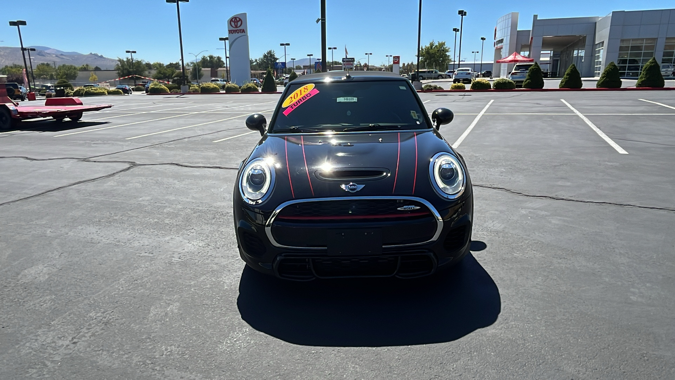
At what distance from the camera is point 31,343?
2.73 metres

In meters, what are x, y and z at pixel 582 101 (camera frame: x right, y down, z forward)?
(10.58, -3.83, 19.34)

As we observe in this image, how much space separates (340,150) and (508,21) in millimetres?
59904

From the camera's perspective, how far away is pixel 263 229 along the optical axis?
9.85 feet

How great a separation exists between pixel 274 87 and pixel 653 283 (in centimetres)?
3718

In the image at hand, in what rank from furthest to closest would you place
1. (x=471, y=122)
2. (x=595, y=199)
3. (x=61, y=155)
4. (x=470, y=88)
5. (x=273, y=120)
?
(x=470, y=88), (x=471, y=122), (x=61, y=155), (x=595, y=199), (x=273, y=120)

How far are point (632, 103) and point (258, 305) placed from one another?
62.5 feet

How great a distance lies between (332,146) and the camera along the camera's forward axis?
3621 mm

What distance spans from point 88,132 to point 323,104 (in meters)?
11.1

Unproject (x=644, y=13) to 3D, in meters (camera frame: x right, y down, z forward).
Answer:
(28.53, -16.35, 41.66)

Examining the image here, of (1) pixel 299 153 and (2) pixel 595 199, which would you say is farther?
(2) pixel 595 199

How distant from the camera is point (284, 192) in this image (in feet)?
9.96

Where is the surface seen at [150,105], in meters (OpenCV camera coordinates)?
(-10.60, -4.77, 25.42)

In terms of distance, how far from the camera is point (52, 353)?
263cm

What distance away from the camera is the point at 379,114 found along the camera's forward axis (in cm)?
439

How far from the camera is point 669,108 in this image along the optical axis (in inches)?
602

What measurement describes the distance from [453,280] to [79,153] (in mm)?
8731

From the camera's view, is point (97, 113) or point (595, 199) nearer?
point (595, 199)

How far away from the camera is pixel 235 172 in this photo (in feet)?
24.1

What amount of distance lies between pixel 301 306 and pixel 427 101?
19619 mm

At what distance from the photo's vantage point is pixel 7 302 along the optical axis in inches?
128

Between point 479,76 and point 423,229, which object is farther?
point 479,76

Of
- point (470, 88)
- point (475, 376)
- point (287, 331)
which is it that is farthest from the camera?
point (470, 88)
